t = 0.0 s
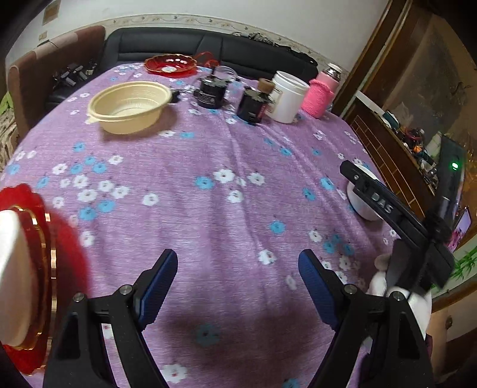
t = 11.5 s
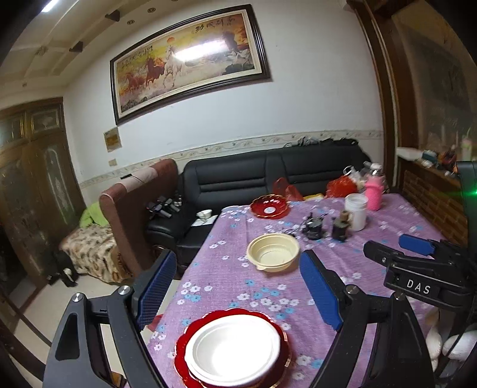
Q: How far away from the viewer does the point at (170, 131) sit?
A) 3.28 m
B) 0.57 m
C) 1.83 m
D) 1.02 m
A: C
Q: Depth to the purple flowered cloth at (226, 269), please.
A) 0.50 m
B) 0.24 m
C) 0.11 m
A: A
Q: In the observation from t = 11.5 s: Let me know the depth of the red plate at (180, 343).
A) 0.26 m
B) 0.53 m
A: A
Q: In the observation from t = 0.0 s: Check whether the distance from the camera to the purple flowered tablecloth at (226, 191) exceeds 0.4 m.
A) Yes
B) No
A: B
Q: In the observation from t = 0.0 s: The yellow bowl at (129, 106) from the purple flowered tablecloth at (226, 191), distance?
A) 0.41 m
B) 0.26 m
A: B
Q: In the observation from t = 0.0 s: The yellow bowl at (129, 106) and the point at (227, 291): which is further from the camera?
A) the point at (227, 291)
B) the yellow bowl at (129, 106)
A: B
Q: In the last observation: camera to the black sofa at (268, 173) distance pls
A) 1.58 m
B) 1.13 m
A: A
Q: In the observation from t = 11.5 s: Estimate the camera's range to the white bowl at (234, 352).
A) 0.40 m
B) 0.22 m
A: B
